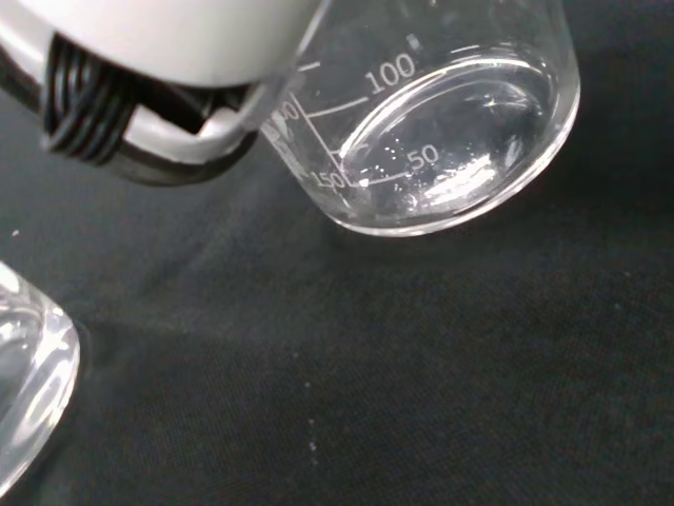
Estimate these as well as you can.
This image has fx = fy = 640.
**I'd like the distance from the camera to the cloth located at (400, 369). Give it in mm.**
It's about 113 mm away.

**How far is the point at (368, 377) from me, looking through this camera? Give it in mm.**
Roughly 115 mm.

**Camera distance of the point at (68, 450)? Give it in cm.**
13.8 cm from the camera.

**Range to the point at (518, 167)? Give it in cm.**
Its depth is about 12.5 cm.

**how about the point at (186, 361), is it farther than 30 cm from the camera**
Nope

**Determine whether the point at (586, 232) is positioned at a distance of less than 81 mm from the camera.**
Nope

